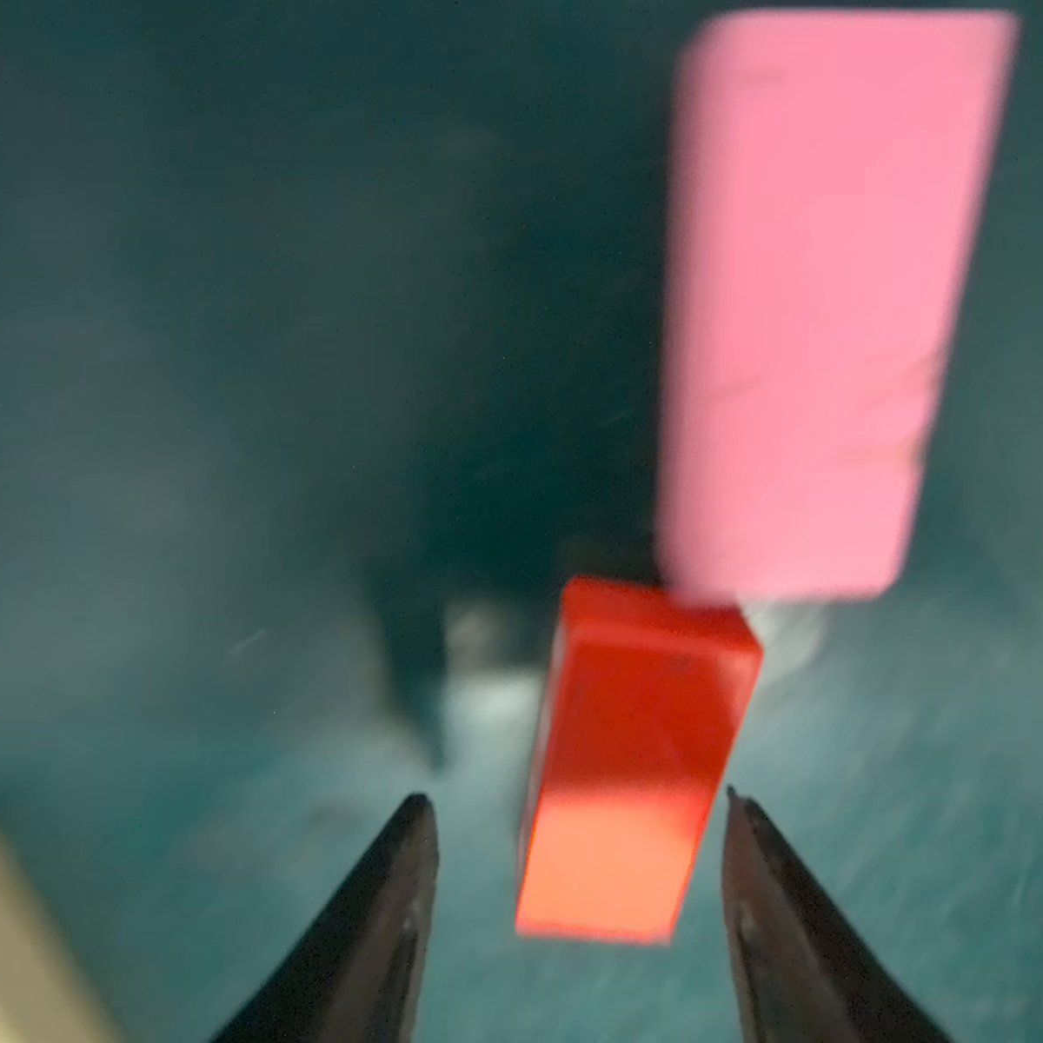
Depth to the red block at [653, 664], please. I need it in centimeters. 7.5 cm.
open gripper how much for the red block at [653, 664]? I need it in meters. 0.026 m.
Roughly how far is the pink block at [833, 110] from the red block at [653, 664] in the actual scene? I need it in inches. 2.4 in.
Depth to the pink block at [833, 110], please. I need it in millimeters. 57 mm.
